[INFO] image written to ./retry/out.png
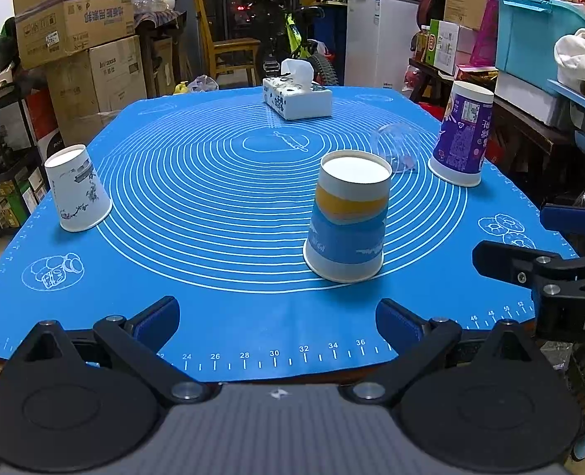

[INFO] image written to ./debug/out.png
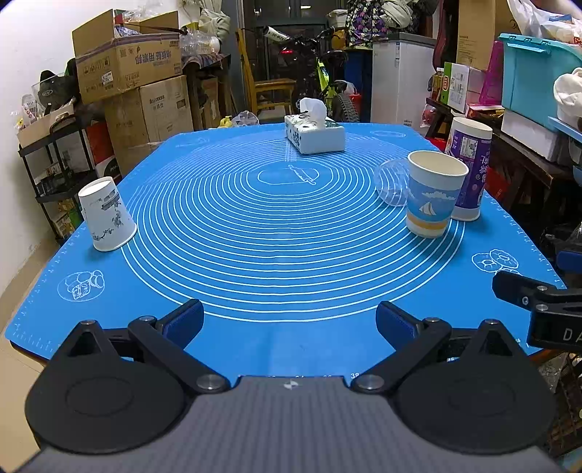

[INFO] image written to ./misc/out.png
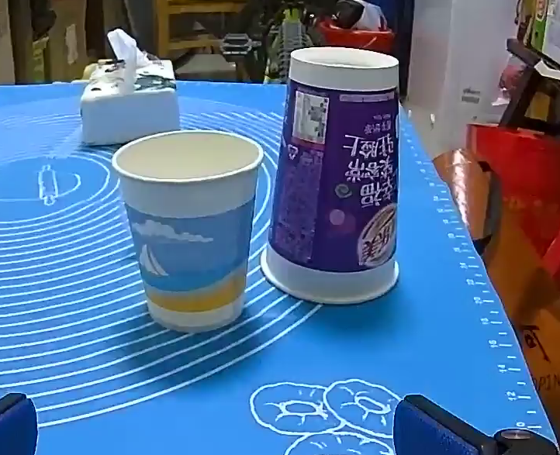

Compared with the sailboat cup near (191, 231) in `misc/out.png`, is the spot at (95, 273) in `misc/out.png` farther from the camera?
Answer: Yes
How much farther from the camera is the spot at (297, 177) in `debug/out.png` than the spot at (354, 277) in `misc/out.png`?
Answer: 11.4 centimetres
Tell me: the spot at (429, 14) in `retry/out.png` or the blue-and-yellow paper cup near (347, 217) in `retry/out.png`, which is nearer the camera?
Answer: The blue-and-yellow paper cup near (347, 217) in `retry/out.png`
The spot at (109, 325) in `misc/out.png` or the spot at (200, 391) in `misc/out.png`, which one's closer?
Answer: The spot at (200, 391) in `misc/out.png`
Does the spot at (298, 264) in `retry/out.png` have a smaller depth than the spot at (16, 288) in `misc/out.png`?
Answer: Yes
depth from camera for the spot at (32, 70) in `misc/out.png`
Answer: 148.7 centimetres
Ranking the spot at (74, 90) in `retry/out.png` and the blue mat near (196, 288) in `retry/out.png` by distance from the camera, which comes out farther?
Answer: The spot at (74, 90) in `retry/out.png`
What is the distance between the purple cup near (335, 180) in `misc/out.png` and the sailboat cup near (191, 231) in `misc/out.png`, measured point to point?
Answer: 7.9 centimetres
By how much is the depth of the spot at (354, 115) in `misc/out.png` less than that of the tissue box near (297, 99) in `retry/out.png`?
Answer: 21.1 centimetres
